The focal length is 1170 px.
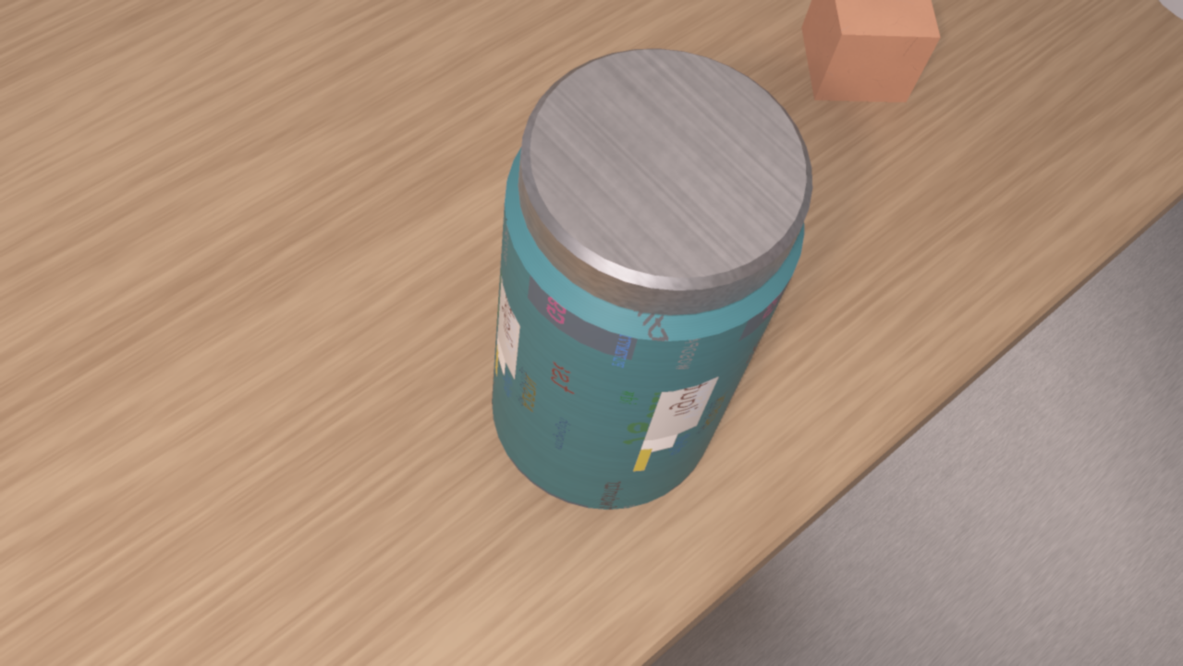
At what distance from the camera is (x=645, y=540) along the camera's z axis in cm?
36.9

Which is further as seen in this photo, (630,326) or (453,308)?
(453,308)

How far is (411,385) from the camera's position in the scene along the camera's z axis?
385mm

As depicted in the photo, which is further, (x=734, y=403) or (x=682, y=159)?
(x=734, y=403)

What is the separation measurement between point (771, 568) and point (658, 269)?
3.215ft

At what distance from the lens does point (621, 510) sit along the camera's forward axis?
373 millimetres

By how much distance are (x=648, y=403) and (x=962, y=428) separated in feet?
3.48

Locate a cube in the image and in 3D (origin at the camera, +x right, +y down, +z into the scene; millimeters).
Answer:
(868,47), at (103, -106, 434)

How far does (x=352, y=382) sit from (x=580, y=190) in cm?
15.4

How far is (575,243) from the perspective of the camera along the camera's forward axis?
0.827ft

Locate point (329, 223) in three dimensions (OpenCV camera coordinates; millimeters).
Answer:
(-92, -38, 411)

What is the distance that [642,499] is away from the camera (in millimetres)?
363

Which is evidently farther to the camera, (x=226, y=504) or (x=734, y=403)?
(x=734, y=403)

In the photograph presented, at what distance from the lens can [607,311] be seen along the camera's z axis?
0.26 m

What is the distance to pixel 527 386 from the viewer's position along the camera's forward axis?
0.32 m

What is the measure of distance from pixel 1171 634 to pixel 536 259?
3.775 ft

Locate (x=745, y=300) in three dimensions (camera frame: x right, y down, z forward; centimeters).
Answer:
(3.5, -0.8, 26.8)

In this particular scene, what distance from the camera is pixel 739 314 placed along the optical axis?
0.27 m
